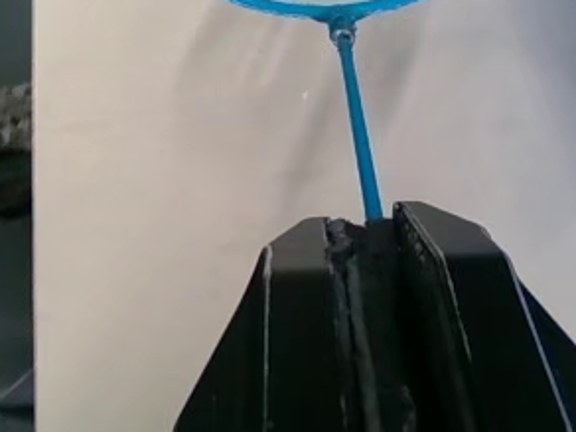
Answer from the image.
Q: Checking: how far is the spot at <300, 387> from my camera right now in metres?
A: 0.063m
Q: Find out if the spot at <296, 253> is farther than 0.03m from the camera
(Y/N)
A: Y
Q: Looking at this photo, what's the depth of the spot at <462, 111> in metres?
A: 0.243m
Q: What's the depth of the spot at <93, 219> in this frame in metres?
A: 0.248m
Q: In this image, is the spot at <182, 68> over 0.54m away from the camera? (Y/N)
A: N
Q: If I'm looking through this camera, how far away is the spot at <77, 269> in metres?
A: 0.242m
Q: Let me check the distance from the spot at <77, 269> to the spot at <462, 111>. Answer in metres.
A: 0.130m
